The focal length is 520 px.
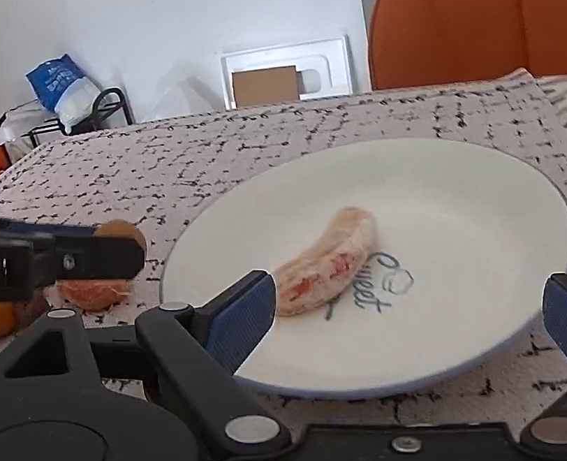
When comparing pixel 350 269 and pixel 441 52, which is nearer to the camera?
pixel 350 269

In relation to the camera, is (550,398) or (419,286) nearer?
(550,398)

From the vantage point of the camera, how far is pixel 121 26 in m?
1.854

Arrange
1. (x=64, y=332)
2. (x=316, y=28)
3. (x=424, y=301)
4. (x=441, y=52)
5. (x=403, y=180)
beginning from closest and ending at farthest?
(x=64, y=332) < (x=424, y=301) < (x=403, y=180) < (x=441, y=52) < (x=316, y=28)

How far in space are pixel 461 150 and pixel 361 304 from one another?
0.115 meters

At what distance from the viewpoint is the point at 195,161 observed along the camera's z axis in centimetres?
46.9

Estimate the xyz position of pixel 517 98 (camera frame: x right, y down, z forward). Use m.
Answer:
(0.204, -0.115, 0.415)

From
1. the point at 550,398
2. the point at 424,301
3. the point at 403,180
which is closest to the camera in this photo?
the point at 550,398

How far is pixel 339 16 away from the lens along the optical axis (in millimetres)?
1615

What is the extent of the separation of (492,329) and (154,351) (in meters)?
0.155

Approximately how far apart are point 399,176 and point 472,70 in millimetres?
462

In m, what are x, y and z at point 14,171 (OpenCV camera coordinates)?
(-0.343, -0.059, 0.591)

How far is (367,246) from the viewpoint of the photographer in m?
0.275

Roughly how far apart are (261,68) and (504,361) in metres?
1.677

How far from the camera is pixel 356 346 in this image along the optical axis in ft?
0.766

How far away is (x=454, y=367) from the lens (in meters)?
0.166

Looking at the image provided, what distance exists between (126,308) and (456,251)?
197mm

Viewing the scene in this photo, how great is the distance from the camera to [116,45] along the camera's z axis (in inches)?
74.93

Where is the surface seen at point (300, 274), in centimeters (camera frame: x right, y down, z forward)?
(0.8, 2.1, 25.6)

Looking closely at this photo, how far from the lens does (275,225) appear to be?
317 mm

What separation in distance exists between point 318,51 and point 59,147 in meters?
1.228

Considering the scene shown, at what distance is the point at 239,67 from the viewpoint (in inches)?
70.20

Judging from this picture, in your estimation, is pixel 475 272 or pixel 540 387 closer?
pixel 540 387
